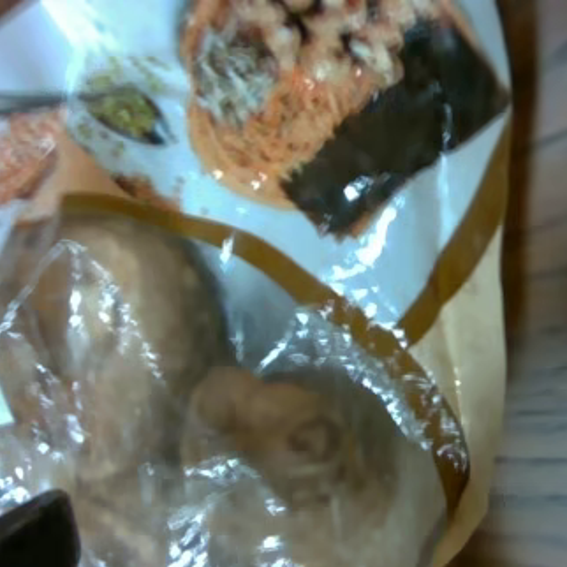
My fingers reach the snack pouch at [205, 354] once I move 23 mm left, 26 mm up and 12 mm forward.
